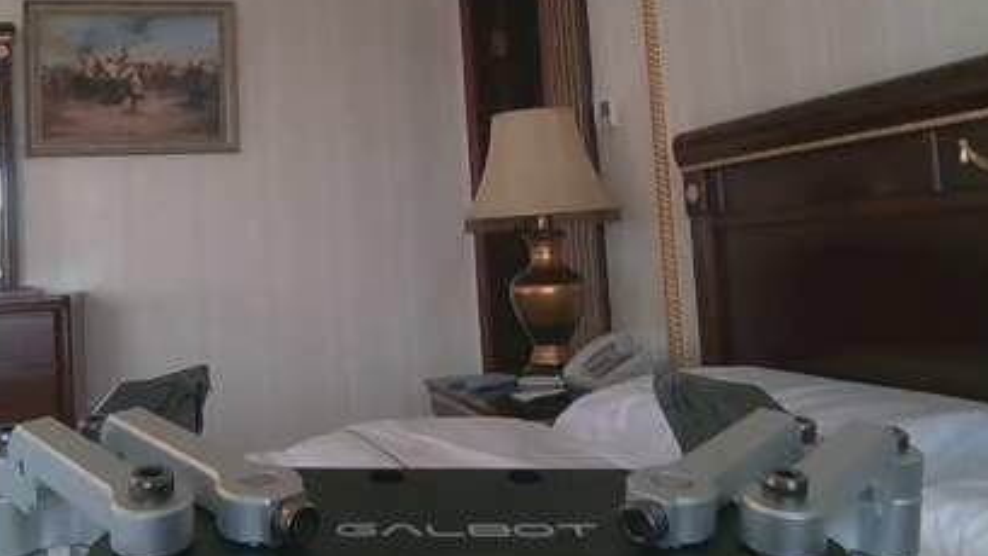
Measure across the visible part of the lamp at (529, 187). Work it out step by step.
True span ≈ 57.9 cm
Endpoints: (498, 113), (581, 309)
Span in pixels = sqrt((581 - 498)^2 + (309 - 113)^2) = 213 px
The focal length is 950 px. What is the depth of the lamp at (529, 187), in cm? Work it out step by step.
Depth = focal length * true span / span in pixels = 950 * 57.9 / 213 = 258.2 cm
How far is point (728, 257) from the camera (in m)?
2.065
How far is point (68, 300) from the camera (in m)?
3.081
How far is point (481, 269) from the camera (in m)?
3.806
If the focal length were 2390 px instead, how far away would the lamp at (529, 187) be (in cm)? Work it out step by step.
Depth = focal length * true span / span in pixels = 2390 * 57.9 / 213 = 649.7 cm
